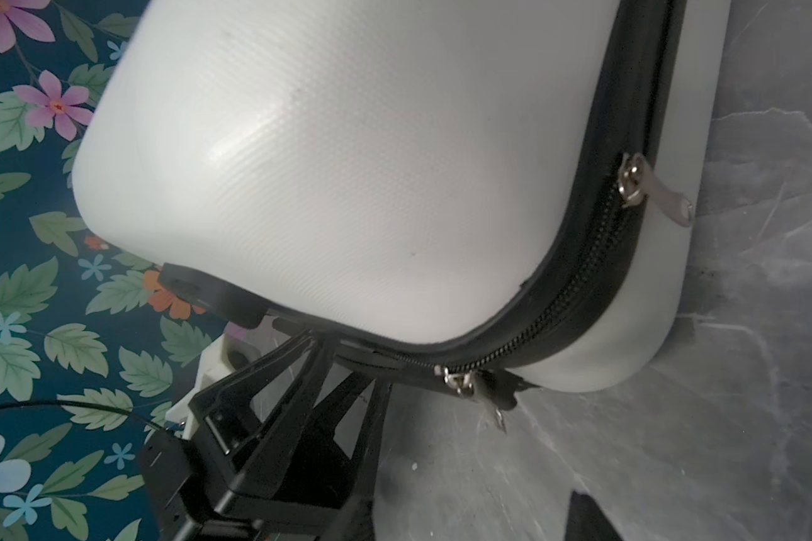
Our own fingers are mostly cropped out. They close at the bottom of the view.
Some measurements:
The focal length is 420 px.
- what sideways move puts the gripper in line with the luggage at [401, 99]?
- left by 1.1 cm
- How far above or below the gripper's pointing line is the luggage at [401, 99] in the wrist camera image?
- up by 7.9 cm
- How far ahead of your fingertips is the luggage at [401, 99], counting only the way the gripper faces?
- 2.3 cm
